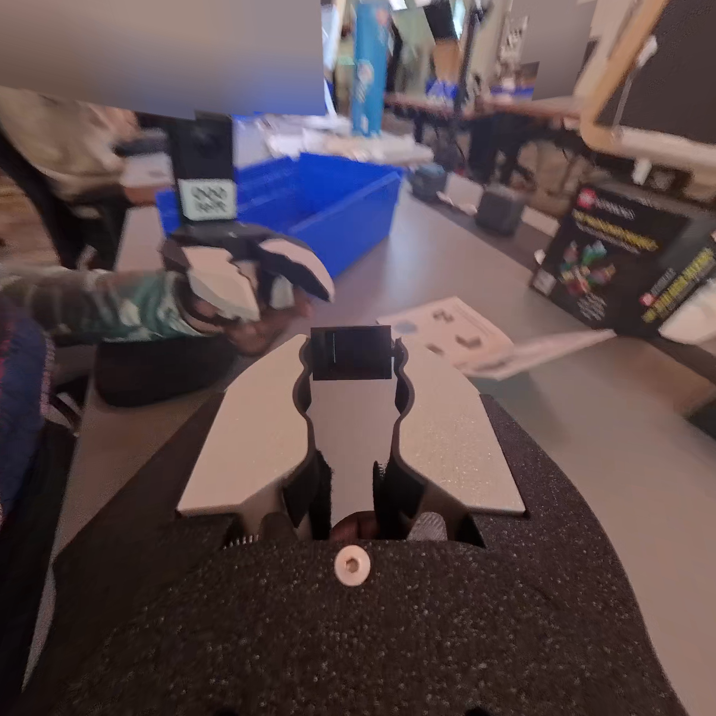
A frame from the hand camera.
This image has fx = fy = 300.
**Let me know whether the black lego set box at (616, 263) is farther from the camera than 20 centimeters.
1. Yes
2. No**
1

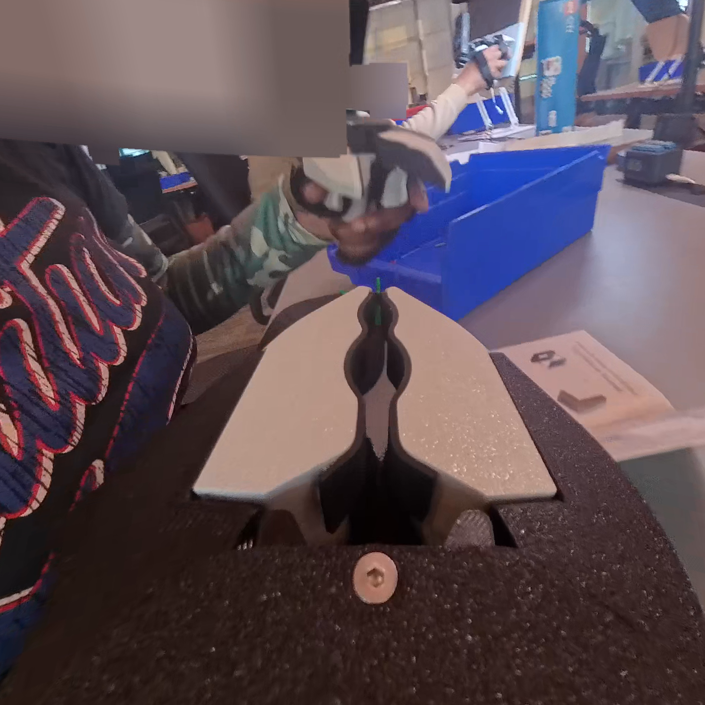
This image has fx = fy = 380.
**Let me know whether the blue bin at (517, 206) is farther from the camera than 65 centimeters.
1. No
2. Yes**
1

